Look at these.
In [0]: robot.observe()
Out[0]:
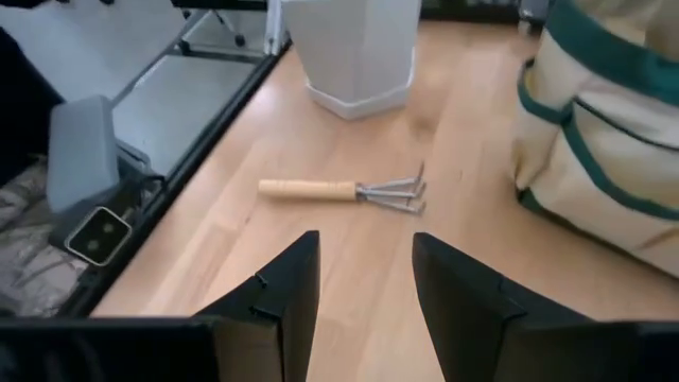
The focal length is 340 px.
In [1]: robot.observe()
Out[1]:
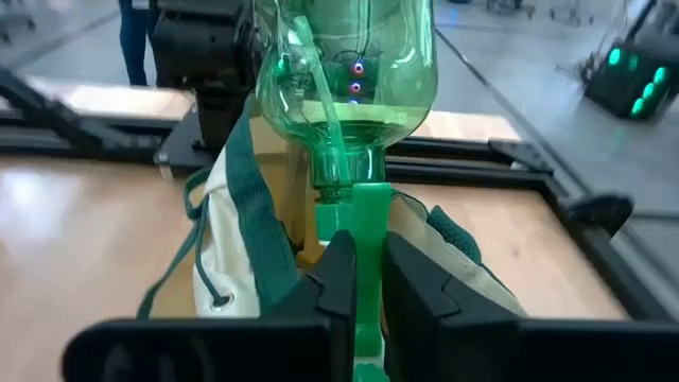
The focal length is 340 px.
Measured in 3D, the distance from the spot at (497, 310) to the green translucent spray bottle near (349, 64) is 0.083 m.
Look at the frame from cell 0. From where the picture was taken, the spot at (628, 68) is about 0.177 m away.
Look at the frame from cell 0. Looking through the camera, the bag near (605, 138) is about 0.198 m away.
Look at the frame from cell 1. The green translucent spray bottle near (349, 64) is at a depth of 0.111 m.
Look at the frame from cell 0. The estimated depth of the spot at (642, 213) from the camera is 0.201 m.
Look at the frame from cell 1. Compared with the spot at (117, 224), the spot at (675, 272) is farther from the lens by 1.152 m.
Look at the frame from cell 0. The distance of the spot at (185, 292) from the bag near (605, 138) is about 0.322 m.
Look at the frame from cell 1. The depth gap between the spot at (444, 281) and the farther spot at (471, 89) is 2.791 m.
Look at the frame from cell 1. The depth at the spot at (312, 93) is 0.111 m.
